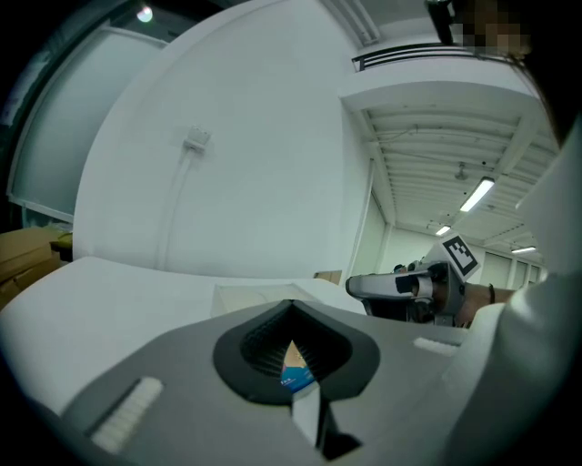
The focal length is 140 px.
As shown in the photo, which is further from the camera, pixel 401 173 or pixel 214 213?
pixel 401 173

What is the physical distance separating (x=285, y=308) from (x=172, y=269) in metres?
0.57

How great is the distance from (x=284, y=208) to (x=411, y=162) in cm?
243.1

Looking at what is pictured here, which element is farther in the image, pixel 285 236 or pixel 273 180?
pixel 285 236

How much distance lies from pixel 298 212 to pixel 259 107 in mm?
628

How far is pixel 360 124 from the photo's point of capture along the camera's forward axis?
1.26 metres

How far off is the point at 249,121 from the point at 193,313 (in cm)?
75.6

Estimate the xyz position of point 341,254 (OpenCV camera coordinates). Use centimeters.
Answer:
(57.1, 25.6, 150.8)

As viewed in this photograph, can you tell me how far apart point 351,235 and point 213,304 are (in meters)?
1.65

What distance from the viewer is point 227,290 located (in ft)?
0.92

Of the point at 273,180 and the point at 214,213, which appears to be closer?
the point at 214,213

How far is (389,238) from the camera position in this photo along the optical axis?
399.6 centimetres

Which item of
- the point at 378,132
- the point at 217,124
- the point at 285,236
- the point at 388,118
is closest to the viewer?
the point at 217,124

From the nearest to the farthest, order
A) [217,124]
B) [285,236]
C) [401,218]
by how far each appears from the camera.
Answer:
[217,124] < [285,236] < [401,218]

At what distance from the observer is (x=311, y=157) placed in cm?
85.4

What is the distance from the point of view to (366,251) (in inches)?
115.12

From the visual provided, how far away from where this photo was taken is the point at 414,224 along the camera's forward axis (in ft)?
11.79

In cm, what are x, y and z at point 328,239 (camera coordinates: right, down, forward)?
(33.7, 7.0, 121.8)

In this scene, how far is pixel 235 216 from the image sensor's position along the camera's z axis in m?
0.58

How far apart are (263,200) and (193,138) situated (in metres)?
0.41

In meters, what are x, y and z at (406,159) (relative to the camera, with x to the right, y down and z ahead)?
(1.877, -1.180, 1.686)

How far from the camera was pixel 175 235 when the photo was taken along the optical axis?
1.375ft

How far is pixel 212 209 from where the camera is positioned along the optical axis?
508 millimetres
